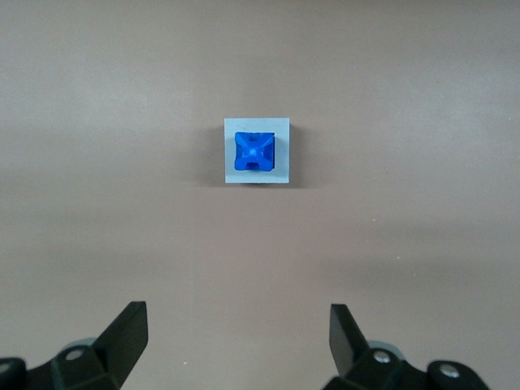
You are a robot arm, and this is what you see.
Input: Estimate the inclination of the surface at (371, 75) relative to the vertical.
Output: About 90 deg
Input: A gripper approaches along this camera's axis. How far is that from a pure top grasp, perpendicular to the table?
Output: About 8 deg
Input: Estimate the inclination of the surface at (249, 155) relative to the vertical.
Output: About 83 deg
